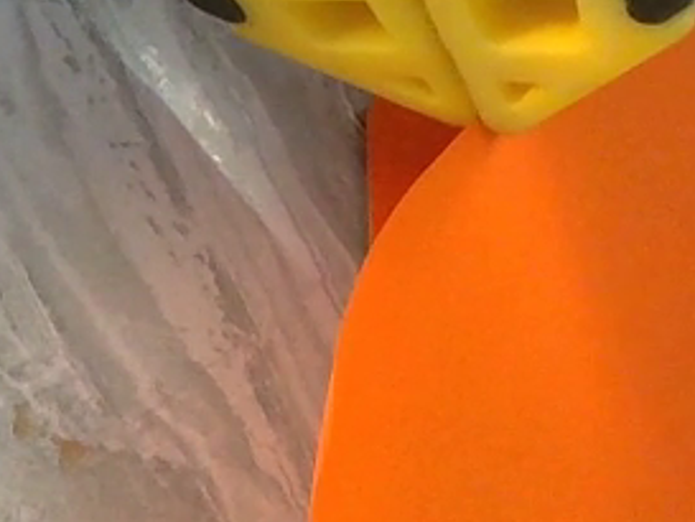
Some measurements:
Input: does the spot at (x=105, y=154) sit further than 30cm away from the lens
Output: no
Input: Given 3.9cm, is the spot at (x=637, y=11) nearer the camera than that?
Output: no
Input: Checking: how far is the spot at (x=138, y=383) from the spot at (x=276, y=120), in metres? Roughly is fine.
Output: Around 0.05m.
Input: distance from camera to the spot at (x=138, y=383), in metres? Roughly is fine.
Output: I'd estimate 0.14m.
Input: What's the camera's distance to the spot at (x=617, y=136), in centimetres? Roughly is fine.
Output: Depth: 15cm.
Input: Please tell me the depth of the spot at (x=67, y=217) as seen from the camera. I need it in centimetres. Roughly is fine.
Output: I'd say 14cm.
